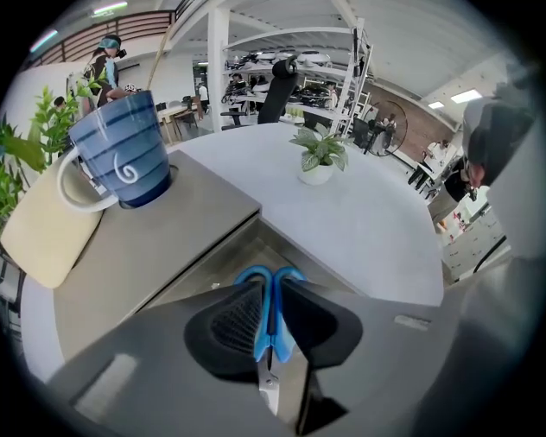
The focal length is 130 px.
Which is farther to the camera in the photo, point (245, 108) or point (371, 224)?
point (245, 108)

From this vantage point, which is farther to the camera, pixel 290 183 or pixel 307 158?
pixel 290 183

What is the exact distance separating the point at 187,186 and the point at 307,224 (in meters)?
0.135

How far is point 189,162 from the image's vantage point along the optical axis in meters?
0.141

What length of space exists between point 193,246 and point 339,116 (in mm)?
1455

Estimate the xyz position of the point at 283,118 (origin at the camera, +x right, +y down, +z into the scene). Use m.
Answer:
(0.205, -1.873, 2.085)

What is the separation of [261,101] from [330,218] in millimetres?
1913

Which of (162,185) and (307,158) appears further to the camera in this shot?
(307,158)

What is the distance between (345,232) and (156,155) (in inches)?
8.35

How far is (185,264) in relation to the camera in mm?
70

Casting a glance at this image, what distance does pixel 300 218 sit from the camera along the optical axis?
155 millimetres

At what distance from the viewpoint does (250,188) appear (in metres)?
0.183

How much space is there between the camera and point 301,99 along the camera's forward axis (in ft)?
3.675

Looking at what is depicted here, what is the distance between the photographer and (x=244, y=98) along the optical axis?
145.5 cm

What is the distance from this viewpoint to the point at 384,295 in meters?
0.102

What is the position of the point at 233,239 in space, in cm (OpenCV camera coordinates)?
(-2.9, 1.6, 9.4)

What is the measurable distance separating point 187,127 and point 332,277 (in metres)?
4.314

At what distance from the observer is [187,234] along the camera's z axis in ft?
0.268

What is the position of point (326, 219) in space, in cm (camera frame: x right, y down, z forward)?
(6.7, 0.2, 15.8)

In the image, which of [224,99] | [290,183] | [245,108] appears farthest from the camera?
[245,108]

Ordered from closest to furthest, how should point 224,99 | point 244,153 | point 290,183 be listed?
1. point 290,183
2. point 244,153
3. point 224,99

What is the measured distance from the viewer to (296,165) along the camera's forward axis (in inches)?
9.40

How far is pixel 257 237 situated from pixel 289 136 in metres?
0.366
